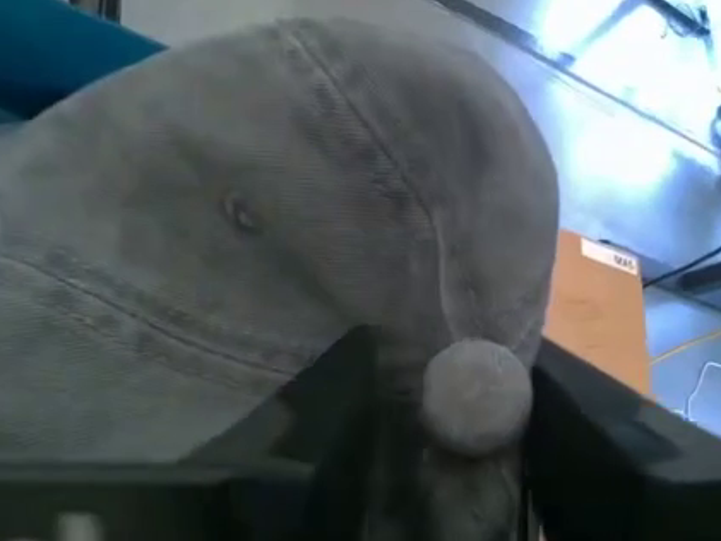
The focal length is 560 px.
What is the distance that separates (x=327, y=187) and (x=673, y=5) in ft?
9.244

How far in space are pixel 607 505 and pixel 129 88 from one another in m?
0.113

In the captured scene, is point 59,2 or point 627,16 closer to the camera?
point 59,2

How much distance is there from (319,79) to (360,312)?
42 millimetres

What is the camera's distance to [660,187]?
1.894m

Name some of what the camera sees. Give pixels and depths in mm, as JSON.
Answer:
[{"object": "top button", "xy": [476, 386], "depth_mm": 80}]

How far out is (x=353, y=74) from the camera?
0.317 feet

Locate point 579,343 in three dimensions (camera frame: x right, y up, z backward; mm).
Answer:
(136, -45, -338)

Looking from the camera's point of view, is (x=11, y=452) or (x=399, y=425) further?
(x=11, y=452)

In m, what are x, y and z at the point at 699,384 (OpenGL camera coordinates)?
(1.050, -0.353, -1.662)

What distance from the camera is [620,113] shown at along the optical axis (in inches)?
75.68

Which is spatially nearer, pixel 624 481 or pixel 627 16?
pixel 624 481

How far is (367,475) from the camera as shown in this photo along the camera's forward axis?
8.8cm

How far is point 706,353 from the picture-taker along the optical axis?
1.721m

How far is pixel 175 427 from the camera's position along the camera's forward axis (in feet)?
0.365

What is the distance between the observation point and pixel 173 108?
0.110m

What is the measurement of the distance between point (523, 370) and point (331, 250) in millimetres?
39

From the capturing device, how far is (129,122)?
0.114 m
